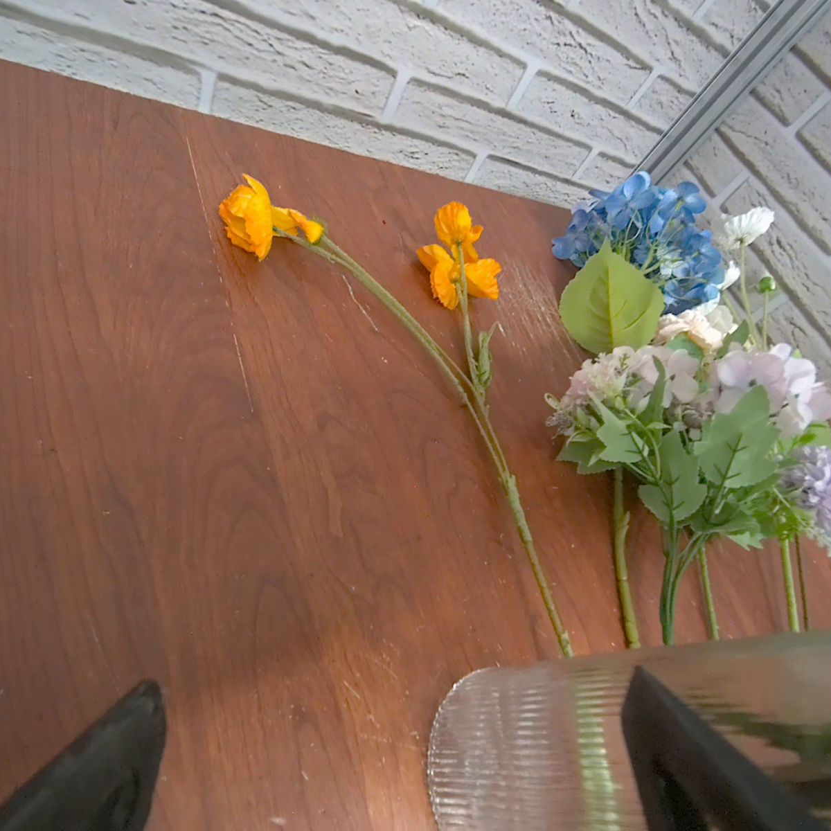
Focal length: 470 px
(1) What's the left-right separation from the fingertips to the thick green stem seen at (327, 249), in inches? Return JSON. Count left as positive.
Solution: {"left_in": 2.2}
(2) What forward advance puts the fingertips level with the thick green stem seen at (327, 249), in inches? Return JSON.
Solution: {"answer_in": 12.9}
(3) In camera terms, does the TCP go up or down to point at the thick green stem seen at (327, 249)? Return JSON.
Solution: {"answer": "up"}
